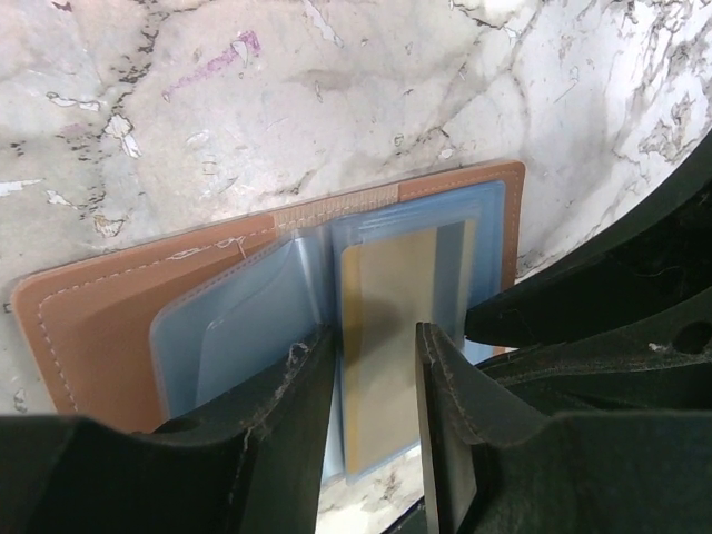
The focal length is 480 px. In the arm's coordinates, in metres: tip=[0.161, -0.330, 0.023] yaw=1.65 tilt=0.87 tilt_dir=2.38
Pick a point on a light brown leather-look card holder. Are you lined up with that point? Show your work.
Light brown leather-look card holder: pixel (88, 305)
Going straight down, the gripper lands at: (363, 327)
Offset right in the picture ≈ -0.070 m
Offset up in the picture ≈ 0.026 m
Picture right, in the arm's axes = (cos(yaw), sin(yaw)) = (cos(1.65), sin(1.65)) = (-0.079, 0.997)
Picture up, in the arm's axes = (-sin(yaw), cos(yaw)) = (-0.997, -0.079)
Move = offset right × picture right + offset up × picture up = -0.070 × (-0.079, 0.997) + 0.026 × (-0.997, -0.079) = (-0.020, -0.072) m
Target = tip + move = (0.161, -0.330) + (-0.020, -0.072) = (0.141, -0.402) m
Length of the move = √((-0.020)² + (-0.072)²) = 0.075 m
Lined up (within 0.02 m)? 0.075 ≥ 0.02, so no
